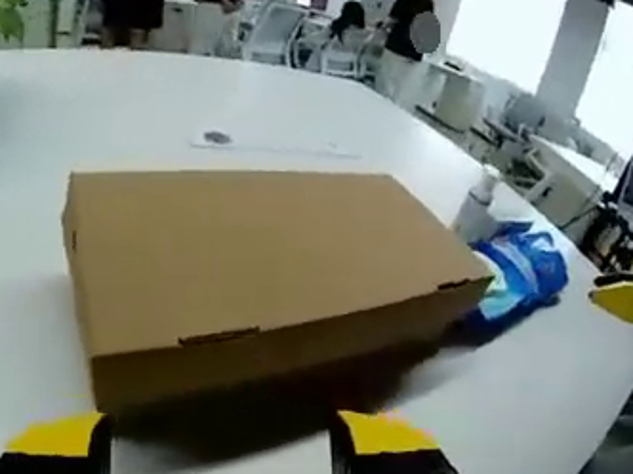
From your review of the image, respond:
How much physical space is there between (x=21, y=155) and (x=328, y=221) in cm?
38.3

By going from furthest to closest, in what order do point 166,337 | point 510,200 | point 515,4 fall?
1. point 515,4
2. point 510,200
3. point 166,337

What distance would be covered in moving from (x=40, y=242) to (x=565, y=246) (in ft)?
2.857

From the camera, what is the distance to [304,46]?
10.391 ft

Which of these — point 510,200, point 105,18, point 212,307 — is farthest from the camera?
point 105,18

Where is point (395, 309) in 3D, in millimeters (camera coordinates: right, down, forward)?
(49, 43, 241)

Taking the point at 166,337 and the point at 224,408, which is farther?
the point at 224,408

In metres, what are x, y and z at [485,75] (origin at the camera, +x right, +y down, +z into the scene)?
(2.369, -2.115, 4.798)

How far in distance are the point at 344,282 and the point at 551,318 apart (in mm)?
399

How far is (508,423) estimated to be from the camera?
0.305 meters

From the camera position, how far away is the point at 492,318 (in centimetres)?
37.3

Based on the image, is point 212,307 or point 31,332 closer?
point 212,307

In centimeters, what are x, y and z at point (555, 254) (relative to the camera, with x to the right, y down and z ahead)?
(33.6, 2.2, 48.8)

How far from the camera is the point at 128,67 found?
0.772 meters

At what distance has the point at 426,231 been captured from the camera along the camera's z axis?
1.034 feet

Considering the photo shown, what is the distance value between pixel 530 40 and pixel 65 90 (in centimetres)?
540.1

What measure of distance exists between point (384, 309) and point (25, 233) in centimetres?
30.5

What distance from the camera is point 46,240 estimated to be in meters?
0.294

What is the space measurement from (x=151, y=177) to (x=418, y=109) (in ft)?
16.504

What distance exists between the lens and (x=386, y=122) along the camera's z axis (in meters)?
0.949

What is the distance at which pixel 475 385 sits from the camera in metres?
0.332

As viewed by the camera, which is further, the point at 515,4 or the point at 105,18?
the point at 515,4

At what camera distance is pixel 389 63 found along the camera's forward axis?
362.2 cm
